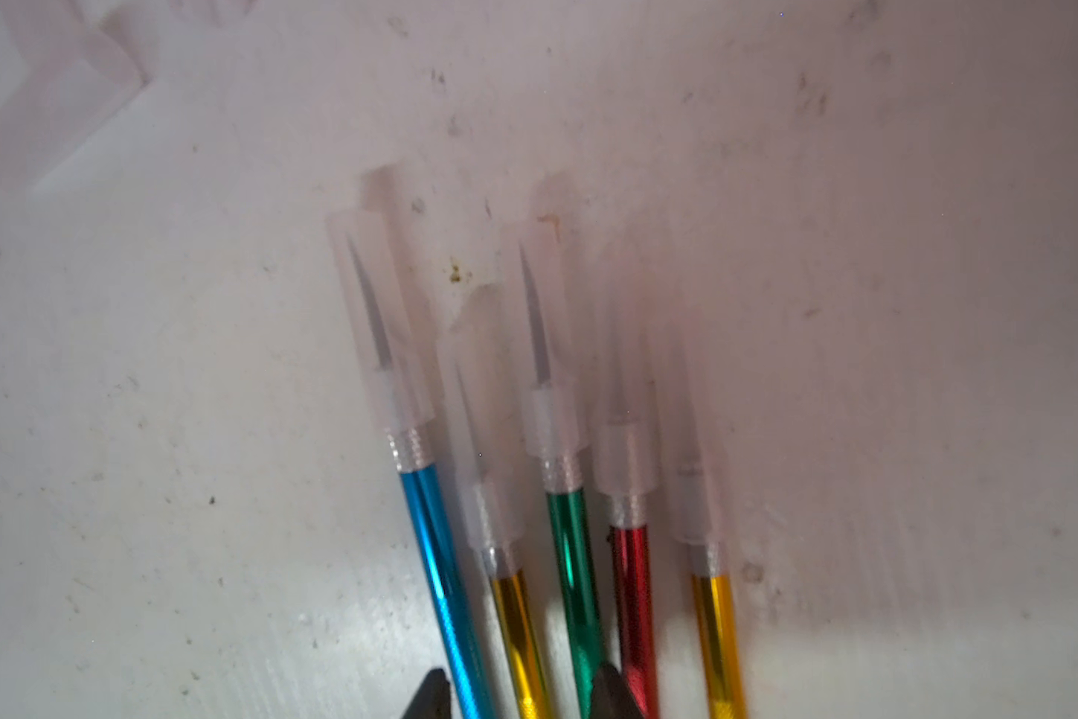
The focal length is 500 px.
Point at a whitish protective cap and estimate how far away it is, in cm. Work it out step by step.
Location: (393, 377)
Endpoints: (352, 327), (405, 313)
Span in pixels = sqrt((405 - 352)^2 + (327 - 313)^2) = 55 px
True span: about 1.2 cm
Depth = focal length * true span / span in pixels = 500 * 1.2 / 55 = 10.9 cm
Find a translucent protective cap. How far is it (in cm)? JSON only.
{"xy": [626, 467], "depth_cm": 10.1}
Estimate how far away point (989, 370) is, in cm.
9.2
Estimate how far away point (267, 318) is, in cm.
11.3
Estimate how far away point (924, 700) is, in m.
0.105
